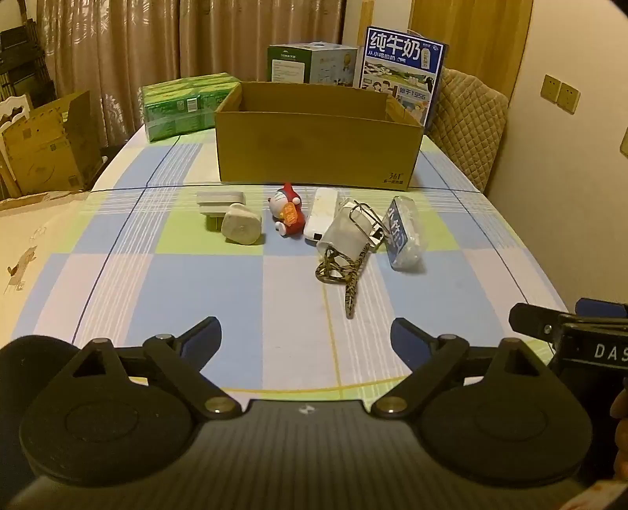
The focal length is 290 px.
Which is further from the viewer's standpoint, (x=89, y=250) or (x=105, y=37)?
(x=105, y=37)

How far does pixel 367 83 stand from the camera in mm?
736

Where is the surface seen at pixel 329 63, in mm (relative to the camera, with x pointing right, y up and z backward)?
(58, 463, -622)

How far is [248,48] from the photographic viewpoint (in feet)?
4.234

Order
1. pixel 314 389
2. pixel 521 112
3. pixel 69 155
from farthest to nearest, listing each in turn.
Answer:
pixel 69 155 > pixel 521 112 > pixel 314 389

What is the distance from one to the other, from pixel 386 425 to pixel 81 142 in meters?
1.393

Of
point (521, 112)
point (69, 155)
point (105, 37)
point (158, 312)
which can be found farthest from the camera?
point (105, 37)

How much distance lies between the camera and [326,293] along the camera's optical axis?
0.329m

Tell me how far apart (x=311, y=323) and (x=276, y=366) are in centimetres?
6.1

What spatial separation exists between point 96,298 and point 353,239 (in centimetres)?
32.3

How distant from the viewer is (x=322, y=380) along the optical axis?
0.253 metres

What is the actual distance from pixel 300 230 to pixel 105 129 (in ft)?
5.869

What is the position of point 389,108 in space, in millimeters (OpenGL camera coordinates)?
(177, 300, -555)

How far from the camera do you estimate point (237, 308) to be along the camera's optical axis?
304 mm

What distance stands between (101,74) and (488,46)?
1.910 meters

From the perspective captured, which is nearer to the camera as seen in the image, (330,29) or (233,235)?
(233,235)

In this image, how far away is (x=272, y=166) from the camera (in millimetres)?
463

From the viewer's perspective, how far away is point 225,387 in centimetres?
23.9

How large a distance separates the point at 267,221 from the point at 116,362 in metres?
0.354

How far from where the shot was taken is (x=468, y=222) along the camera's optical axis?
45.7 cm

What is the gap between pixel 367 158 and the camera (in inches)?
17.98

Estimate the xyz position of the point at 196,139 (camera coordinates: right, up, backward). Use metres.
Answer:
(-0.252, 0.253, -0.606)

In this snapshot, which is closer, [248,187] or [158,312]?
[158,312]
